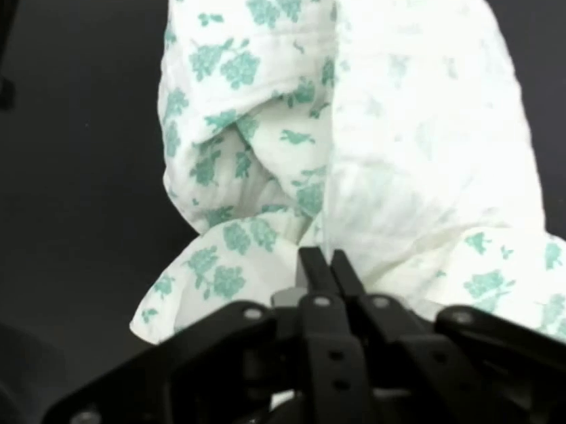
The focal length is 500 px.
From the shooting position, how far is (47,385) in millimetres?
263

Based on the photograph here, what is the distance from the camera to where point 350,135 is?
154 millimetres

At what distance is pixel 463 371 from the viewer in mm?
97

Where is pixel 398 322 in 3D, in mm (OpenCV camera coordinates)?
(27, 26, 121)

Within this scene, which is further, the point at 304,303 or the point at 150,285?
the point at 150,285

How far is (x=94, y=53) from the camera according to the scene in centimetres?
21.2

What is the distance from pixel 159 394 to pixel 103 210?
0.527 ft

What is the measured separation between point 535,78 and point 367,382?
17.2 centimetres

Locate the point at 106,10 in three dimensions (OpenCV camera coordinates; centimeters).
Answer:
(-7.5, -8.5, 20.7)

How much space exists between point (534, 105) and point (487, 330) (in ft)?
0.436

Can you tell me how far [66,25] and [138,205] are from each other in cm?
8.4

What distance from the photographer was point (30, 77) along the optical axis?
8.48 inches

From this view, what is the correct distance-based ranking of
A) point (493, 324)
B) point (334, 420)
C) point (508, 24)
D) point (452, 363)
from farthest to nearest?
1. point (508, 24)
2. point (493, 324)
3. point (452, 363)
4. point (334, 420)

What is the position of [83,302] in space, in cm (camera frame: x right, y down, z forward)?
(-10.3, 4.7, 24.7)

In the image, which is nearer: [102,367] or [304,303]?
[304,303]

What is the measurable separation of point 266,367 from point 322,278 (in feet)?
0.111

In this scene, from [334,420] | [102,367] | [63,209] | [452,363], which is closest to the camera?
[334,420]

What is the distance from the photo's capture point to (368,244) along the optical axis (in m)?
0.161

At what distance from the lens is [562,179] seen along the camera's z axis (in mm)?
226

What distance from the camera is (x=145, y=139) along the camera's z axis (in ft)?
0.730

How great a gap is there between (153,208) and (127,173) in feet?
0.066

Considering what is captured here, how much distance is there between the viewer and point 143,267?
24.1 cm

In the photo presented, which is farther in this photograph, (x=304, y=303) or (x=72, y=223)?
(x=72, y=223)
